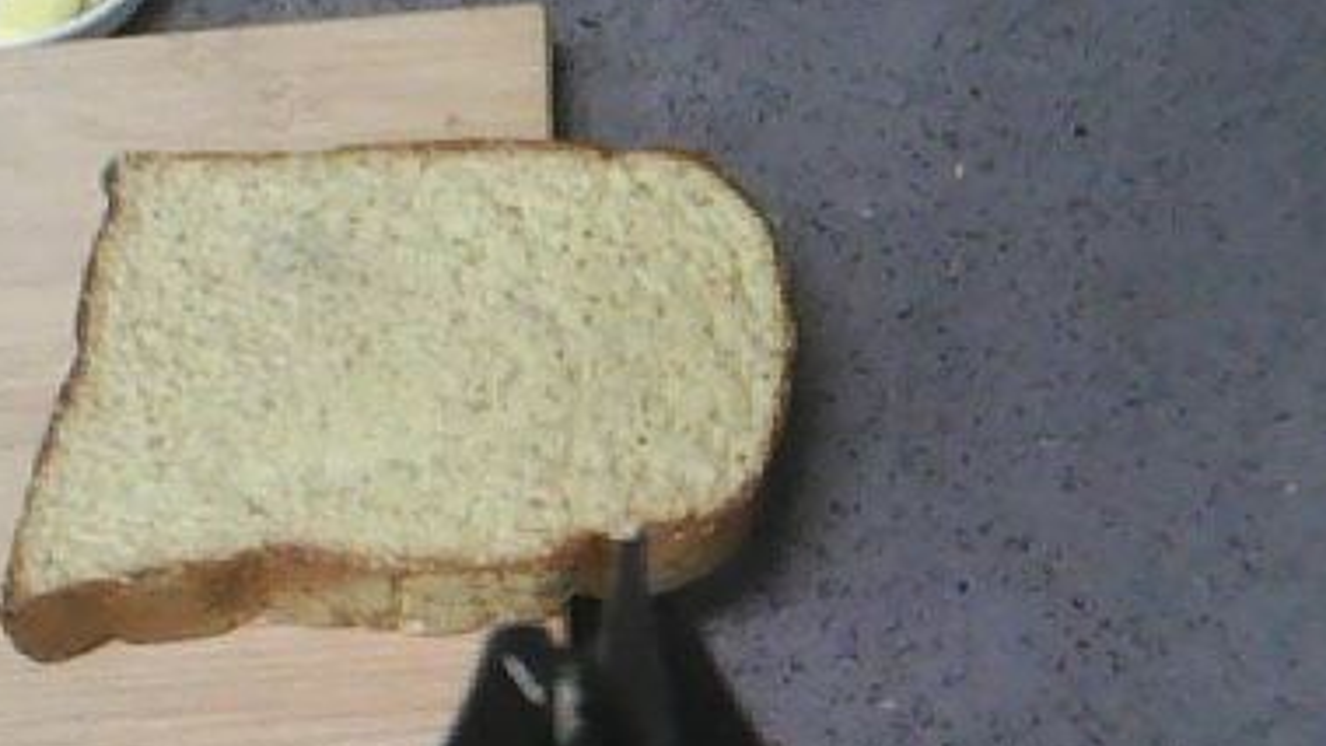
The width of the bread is 13.8 cm.
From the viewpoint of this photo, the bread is 32.7 cm away.
